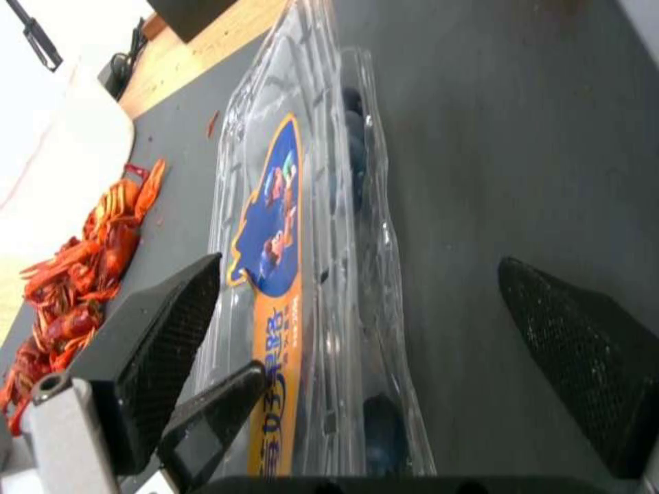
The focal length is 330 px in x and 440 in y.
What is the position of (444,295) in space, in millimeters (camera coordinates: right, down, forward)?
(48, 14, 139)

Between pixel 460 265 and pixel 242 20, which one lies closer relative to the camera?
pixel 460 265

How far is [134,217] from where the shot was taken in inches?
13.15

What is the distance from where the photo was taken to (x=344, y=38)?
0.837 feet

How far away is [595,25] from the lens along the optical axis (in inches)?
5.69

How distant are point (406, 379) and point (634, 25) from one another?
14.3cm

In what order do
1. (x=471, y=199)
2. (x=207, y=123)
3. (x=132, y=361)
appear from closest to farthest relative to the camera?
1. (x=132, y=361)
2. (x=471, y=199)
3. (x=207, y=123)

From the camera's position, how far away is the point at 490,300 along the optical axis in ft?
0.420

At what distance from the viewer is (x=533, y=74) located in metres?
0.153

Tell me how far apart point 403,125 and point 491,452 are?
0.129 metres

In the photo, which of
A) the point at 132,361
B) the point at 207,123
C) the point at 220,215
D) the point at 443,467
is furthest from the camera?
the point at 207,123

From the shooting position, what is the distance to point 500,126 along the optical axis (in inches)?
6.03

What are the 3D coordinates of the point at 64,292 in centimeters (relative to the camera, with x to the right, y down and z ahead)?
(-25.3, 3.0, 31.4)

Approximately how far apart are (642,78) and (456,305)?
3.75 inches

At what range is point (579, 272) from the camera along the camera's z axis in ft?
0.376

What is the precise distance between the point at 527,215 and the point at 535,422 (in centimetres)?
5.9

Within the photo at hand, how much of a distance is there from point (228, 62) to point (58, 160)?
206mm

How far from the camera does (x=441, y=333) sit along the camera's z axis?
134 millimetres

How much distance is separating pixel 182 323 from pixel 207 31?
0.472 metres

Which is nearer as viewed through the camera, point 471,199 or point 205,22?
point 471,199

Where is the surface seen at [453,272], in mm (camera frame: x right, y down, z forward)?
(52, 7, 141)

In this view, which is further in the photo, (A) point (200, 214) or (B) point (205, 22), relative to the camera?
(B) point (205, 22)

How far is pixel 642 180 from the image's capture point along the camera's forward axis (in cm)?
11.4
